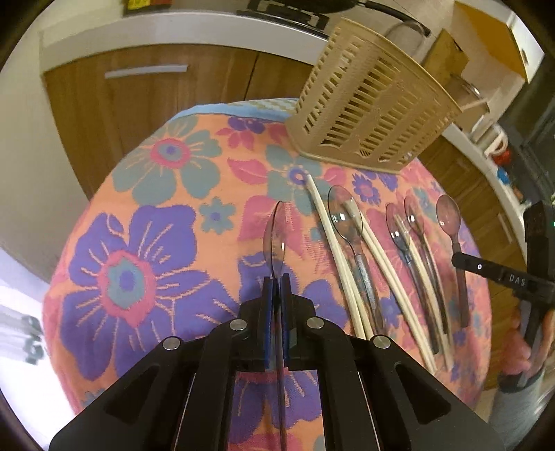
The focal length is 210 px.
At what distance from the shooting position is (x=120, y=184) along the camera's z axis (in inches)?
5.01

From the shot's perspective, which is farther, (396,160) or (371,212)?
(396,160)

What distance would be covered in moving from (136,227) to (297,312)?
0.113 meters

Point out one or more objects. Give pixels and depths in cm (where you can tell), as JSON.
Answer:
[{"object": "flowered tablecloth", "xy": [138, 222], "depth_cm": 12.2}, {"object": "white counter", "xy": [173, 20]}, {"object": "clear plastic spoon", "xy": [273, 239]}, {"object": "beige slatted utensil basket", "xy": [375, 103], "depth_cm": 15.5}]

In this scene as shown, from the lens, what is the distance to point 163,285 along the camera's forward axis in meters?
0.111

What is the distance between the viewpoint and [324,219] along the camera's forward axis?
0.169m

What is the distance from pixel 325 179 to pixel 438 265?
18.4 cm

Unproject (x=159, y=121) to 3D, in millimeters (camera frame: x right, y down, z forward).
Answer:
(-215, -197, 308)

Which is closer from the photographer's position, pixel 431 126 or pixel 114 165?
pixel 431 126

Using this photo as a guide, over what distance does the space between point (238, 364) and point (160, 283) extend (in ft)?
0.243

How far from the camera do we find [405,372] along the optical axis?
0.048 meters

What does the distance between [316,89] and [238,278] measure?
18.0 cm

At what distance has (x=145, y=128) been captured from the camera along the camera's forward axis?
30.9 cm

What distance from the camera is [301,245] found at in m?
0.157

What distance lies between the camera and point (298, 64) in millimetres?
274

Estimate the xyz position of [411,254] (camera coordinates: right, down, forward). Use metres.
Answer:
(0.146, 0.026, 0.198)

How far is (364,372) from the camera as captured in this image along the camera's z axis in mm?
61

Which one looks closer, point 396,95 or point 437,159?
point 396,95
